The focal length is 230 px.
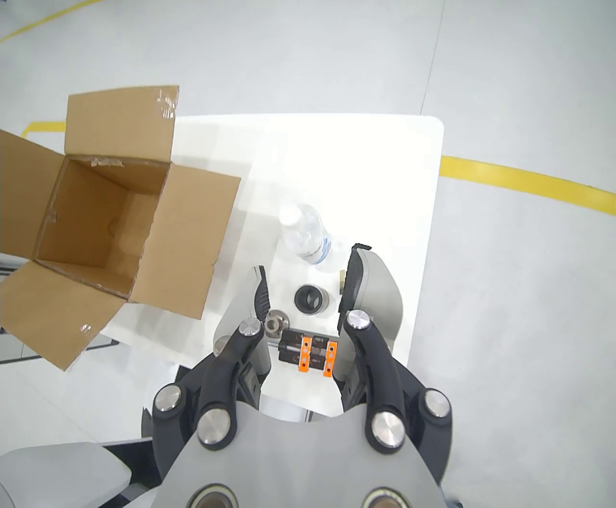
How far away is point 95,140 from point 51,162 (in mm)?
119

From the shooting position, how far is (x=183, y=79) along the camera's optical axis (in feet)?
4.789

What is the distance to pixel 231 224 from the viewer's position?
51.5cm

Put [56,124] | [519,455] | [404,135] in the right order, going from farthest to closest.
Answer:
[56,124], [519,455], [404,135]

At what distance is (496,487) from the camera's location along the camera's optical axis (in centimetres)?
74.7

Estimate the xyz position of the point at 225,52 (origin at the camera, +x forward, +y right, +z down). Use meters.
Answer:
(1.415, -0.494, -1.368)

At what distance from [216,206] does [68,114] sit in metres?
0.423

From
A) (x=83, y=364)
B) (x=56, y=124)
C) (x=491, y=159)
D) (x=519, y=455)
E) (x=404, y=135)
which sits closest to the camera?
(x=404, y=135)

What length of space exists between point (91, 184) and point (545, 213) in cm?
156.8

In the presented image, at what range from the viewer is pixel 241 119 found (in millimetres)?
552

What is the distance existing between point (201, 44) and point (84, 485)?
7.213 ft

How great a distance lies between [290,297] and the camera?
0.457 metres

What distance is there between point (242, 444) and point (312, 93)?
151.7 cm

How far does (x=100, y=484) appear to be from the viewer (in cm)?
35.5

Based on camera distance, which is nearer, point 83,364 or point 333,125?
point 333,125

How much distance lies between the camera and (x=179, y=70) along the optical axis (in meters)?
1.481

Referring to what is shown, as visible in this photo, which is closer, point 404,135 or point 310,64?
point 404,135

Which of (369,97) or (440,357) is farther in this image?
(369,97)

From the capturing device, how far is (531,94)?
969 millimetres

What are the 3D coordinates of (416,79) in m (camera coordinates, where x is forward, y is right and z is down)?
(1.101, 0.582, -0.922)

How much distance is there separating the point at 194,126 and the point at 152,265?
1.425 feet

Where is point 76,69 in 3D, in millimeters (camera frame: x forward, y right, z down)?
(1800, -1986, -1705)

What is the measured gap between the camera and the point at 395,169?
443 millimetres
